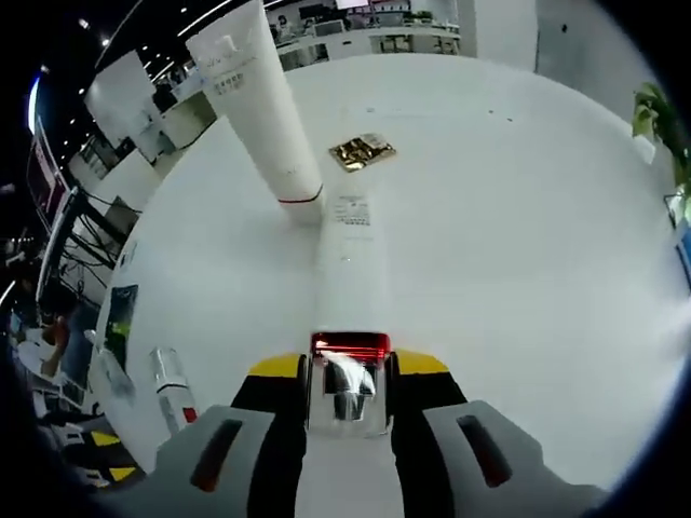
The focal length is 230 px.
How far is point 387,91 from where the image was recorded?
0.345m

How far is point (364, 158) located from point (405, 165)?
48mm

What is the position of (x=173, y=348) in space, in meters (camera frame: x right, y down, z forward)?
(-0.179, 0.096, 0.170)

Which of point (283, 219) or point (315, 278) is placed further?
point (283, 219)

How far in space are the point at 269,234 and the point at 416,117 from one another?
25.6 centimetres

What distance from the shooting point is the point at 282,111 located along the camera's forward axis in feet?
0.379

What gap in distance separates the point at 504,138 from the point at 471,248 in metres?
0.199

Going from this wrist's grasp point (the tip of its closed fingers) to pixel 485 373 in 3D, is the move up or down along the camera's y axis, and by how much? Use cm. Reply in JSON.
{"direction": "down", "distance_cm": 2.3}

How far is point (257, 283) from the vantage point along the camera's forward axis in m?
0.187

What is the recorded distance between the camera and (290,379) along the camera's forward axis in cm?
7.7

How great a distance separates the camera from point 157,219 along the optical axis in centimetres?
30.3

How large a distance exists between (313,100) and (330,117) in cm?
11.5

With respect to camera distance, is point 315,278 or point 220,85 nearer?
point 220,85

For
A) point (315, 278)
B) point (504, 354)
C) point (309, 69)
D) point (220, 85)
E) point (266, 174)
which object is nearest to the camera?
point (220, 85)

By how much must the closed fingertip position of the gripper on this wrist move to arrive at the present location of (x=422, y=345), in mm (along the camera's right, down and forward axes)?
(38, 4, 8)

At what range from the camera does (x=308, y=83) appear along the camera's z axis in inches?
18.65

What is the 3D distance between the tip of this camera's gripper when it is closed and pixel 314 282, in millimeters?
69

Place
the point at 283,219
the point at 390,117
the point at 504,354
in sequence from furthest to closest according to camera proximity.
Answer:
the point at 390,117
the point at 283,219
the point at 504,354

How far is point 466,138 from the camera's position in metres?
0.231

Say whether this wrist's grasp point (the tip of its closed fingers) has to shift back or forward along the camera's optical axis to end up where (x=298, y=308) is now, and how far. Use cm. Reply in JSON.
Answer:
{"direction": "forward", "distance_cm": 4.0}

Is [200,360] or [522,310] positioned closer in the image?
[522,310]

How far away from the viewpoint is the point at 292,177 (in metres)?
0.156

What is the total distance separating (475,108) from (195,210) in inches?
18.13

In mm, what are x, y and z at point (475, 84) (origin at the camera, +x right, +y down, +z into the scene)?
(279, -370, 332)

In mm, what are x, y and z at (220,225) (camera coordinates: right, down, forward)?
(-149, -35, 238)

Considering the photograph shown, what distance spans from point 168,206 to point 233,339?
31.0cm

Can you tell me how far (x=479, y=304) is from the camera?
0.139 m
